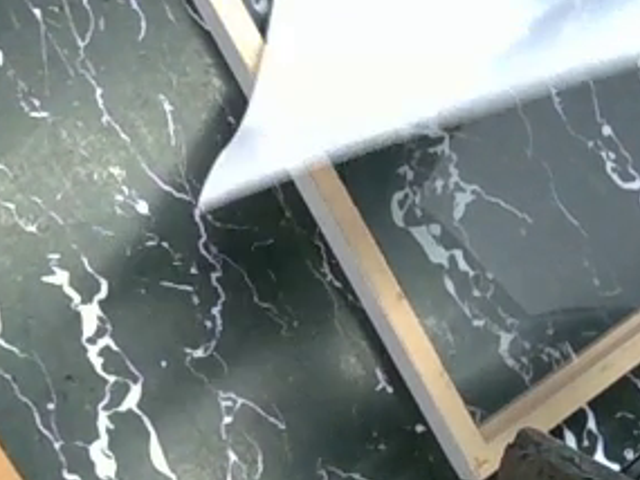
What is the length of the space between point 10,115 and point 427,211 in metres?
0.235

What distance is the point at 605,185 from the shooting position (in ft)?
2.008

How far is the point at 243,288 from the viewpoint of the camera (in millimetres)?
515

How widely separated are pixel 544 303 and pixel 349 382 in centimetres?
13.3

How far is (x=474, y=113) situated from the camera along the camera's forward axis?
583 mm

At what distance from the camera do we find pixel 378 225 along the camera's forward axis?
1.807 feet

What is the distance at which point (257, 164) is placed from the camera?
52.3 centimetres

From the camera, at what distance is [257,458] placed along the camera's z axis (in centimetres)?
50.7

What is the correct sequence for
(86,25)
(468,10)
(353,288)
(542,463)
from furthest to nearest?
(468,10) → (353,288) → (86,25) → (542,463)

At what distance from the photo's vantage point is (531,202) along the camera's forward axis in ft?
1.938

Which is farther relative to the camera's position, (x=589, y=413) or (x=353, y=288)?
(x=589, y=413)

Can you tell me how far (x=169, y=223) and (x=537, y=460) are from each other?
38.9 cm

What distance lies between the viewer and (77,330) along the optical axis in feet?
1.572

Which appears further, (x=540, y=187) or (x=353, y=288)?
(x=540, y=187)

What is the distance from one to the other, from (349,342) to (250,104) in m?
0.140

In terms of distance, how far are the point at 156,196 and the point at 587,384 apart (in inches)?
10.78

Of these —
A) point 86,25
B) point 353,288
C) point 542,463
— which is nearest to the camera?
point 542,463

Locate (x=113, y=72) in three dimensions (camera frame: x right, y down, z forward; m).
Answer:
(-0.107, -0.086, 0.502)

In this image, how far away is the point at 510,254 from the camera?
1.906 feet

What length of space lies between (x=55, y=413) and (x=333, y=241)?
175mm

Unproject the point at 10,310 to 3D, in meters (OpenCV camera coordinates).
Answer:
(-0.153, 0.035, 0.468)

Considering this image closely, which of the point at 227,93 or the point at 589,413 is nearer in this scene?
the point at 227,93

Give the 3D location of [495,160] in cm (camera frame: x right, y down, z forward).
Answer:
(10.0, -4.5, 58.4)
